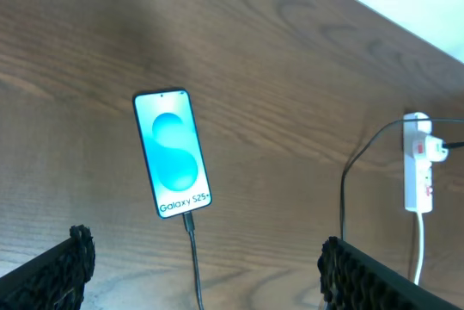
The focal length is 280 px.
Operator: Consider two claims. First: the white adapter is farther from the lens than the phone. Second: the phone is farther from the lens than the white adapter. Which one is correct, the first claim or the second claim?
Robot: the first claim
Operator: From the camera's view, is it untrue that the phone is not to the left of the white adapter?
Robot: yes
Operator: Suppose the image is rotated so its right edge becomes the top edge. Would the white adapter be below or above the phone?
Robot: above
